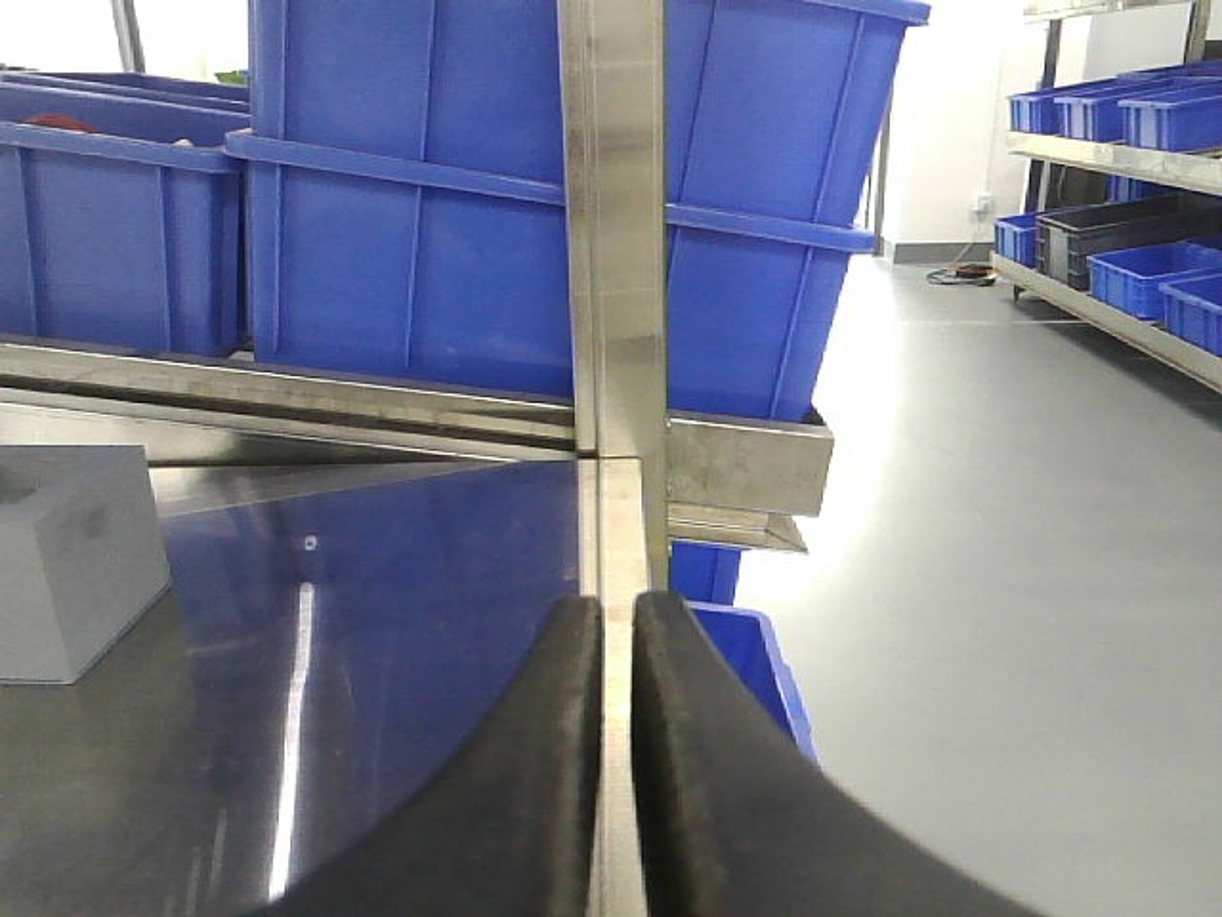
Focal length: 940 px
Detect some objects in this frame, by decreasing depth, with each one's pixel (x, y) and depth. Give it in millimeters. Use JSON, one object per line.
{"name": "blue plastic bin", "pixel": [1129, 281], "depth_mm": 3269}
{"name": "blue plastic bin", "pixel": [1190, 119], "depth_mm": 3021}
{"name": "blue plastic bin", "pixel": [1192, 306], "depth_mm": 2899}
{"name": "blue plastic bin", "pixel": [747, 640], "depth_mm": 1282}
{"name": "blue plastic bin", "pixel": [126, 85], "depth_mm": 1195}
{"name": "blue plastic bin", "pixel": [361, 262], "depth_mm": 718}
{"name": "blue plastic bin", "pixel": [119, 216], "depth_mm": 709}
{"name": "blue plastic bin", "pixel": [776, 107], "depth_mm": 678}
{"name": "gray box", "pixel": [83, 556], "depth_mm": 433}

